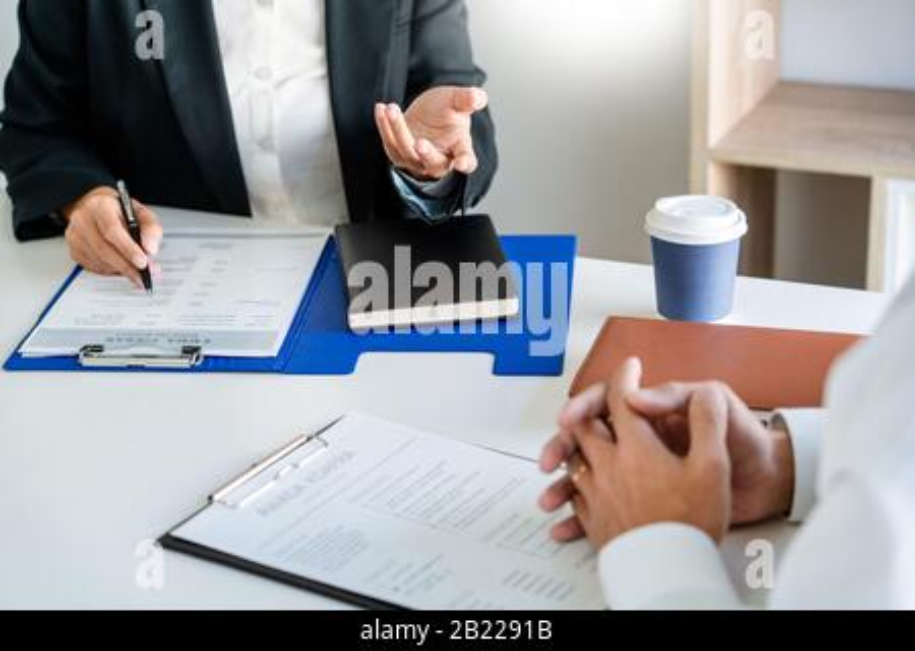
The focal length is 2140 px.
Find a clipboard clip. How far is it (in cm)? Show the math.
Pixel: (271, 464)
Edge pixels: (212, 503), (342, 420)
Apparent span = sqrt((342 - 212)^2 + (503 - 420)^2) = 154 px
Actual span: about 10.2 cm
Depth = focal length * actual span / apparent span = 2140 * 10.2 / 154 = 141.7 cm
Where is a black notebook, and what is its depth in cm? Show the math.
Pixel: (425, 273)
Edge pixels: (344, 269), (515, 277)
Apparent span = sqrt((515 - 344)^2 + (277 - 269)^2) = 171 px
Actual span: about 13.3 cm
Depth = focal length * actual span / apparent span = 2140 * 13.3 / 171 = 166.4 cm
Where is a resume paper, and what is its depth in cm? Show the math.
Pixel: (403, 521)
Edge pixels: (175, 529), (594, 554)
Apparent span = sqrt((594 - 175)^2 + (554 - 529)^2) = 420 px
Actual span: about 27.0 cm
Depth = focal length * actual span / apparent span = 2140 * 27.0 / 420 = 137.6 cm
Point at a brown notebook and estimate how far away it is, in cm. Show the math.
Pixel: (720, 359)
Edge pixels: (592, 348), (857, 342)
Apparent span = sqrt((857 - 592)^2 + (348 - 342)^2) = 265 px
Actual span: about 19.0 cm
Depth = focal length * actual span / apparent span = 2140 * 19.0 / 265 = 153.4 cm
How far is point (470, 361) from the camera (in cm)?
159.2
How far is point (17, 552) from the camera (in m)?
1.391
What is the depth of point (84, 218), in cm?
178.0
